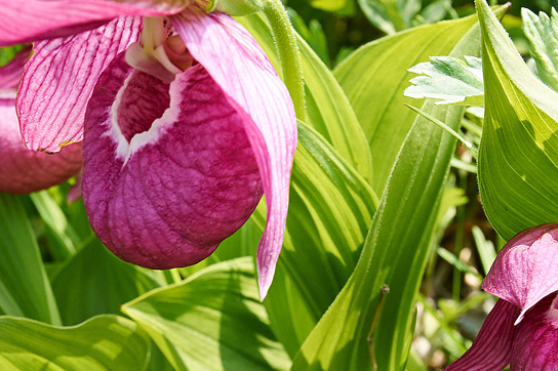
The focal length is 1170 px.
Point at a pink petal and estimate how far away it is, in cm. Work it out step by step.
Pixel: (254, 115)
Opposite edges: (217, 13), (267, 289)
Apparent span = sqrt((267 - 217)^2 + (289 - 13)^2) = 280 px
Physical span: about 4.8 cm
Depth = focal length * physical span / apparent span = 1170 * 4.8 / 280 = 20.1 cm
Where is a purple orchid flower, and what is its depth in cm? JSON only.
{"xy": [137, 111], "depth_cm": 21.8}
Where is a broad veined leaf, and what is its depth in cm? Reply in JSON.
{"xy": [384, 266], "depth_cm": 23.4}
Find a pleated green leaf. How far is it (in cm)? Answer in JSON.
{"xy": [549, 153], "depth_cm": 20.5}
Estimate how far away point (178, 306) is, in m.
0.249
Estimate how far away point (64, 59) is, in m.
0.230
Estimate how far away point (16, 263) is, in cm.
27.3
